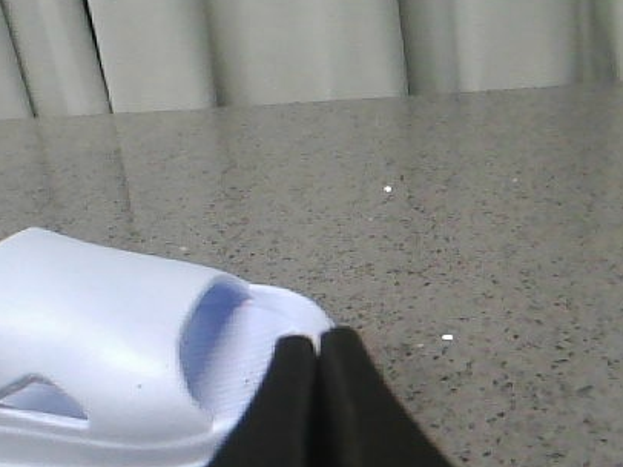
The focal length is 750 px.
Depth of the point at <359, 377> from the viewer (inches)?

3.8 in

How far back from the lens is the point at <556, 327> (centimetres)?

29.5 cm

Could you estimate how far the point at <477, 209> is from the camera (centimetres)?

40.2 cm

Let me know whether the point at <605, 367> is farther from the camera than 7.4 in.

yes

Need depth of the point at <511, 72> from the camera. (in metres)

0.609 m

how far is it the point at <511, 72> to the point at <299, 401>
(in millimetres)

564 mm

